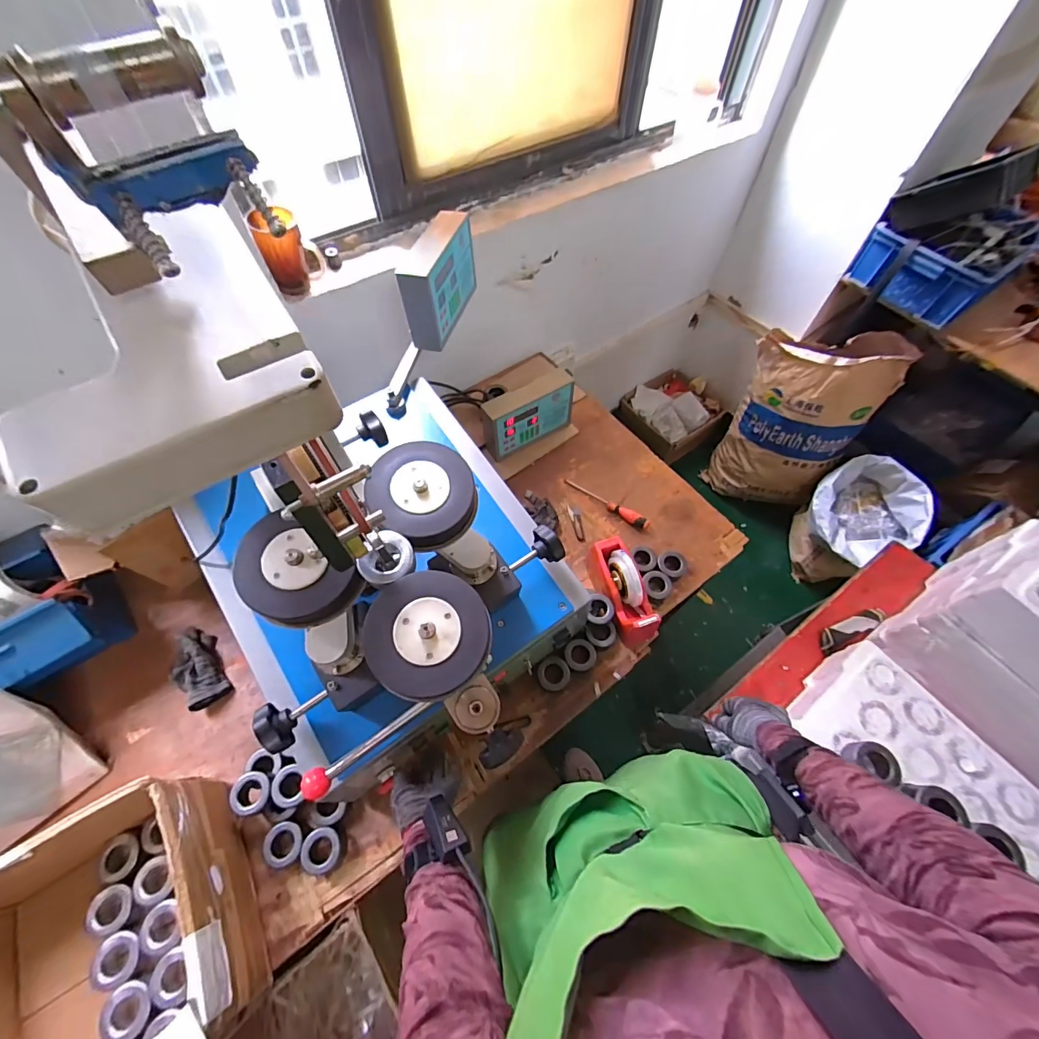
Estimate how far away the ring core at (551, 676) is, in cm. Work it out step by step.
Opposite edges: (553, 655), (553, 692)
True size across the line of sight: about 7.2 cm
Size in pixels = 692 - 655 = 37 px
Focal length: about 440 px
Distance from the camera = focal length * true size / size in pixels = 440 * 7.2 / 37 = 85.6 cm
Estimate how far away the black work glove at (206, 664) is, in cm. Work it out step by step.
Opposite edges: (184, 629), (211, 706)
True size across the line of sight: about 15.7 cm
Size in pixels = sqrt((211 - 184)^2 + (706 - 629)^2) = 82 px
Distance from the camera = focal length * true size / size in pixels = 440 * 15.7 / 82 = 84.2 cm
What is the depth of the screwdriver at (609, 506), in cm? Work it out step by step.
Opposite edges: (566, 479), (646, 527)
True size across the line of sight: about 22.0 cm
Size in pixels = sqrt((646 - 566)^2 + (527 - 479)^2) = 93 px
Distance from the camera = focal length * true size / size in pixels = 440 * 22.0 / 93 = 104.1 cm
